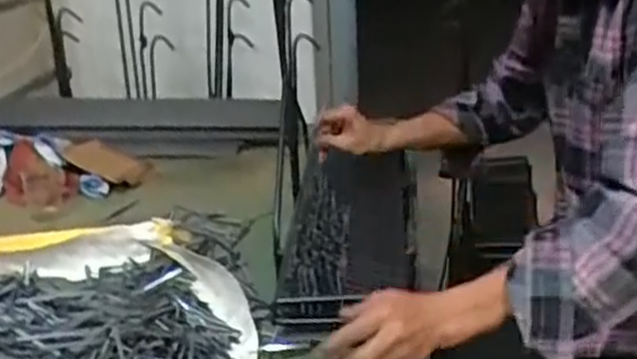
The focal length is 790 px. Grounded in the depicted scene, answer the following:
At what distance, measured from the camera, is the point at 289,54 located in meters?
2.40

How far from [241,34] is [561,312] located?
1.57 meters

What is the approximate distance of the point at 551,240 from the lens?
77.1cm

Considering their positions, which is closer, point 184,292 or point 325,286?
point 325,286

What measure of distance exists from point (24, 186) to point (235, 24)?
1000 millimetres

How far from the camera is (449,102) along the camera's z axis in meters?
1.23

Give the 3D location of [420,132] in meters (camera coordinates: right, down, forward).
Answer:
(0.162, -0.075, 1.266)

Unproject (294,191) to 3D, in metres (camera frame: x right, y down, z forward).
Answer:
(-0.034, 0.017, 1.088)

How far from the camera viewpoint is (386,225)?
4.112 feet

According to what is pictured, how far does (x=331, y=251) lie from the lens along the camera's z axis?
0.90 meters

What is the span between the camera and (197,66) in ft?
7.37

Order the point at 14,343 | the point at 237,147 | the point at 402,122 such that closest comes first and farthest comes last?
1. the point at 14,343
2. the point at 402,122
3. the point at 237,147

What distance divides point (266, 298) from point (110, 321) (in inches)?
8.65

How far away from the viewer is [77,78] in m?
2.33

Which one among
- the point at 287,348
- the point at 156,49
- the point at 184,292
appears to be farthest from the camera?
the point at 156,49

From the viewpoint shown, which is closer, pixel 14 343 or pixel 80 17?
pixel 14 343

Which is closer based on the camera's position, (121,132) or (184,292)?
(184,292)

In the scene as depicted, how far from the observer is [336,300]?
85.2 cm

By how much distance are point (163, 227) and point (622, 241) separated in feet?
1.95

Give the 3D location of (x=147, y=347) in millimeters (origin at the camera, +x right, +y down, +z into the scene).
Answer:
(-173, 169, 786)

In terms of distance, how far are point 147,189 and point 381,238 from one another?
431mm

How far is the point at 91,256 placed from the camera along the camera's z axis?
1.07 m

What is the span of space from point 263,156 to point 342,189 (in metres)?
0.29
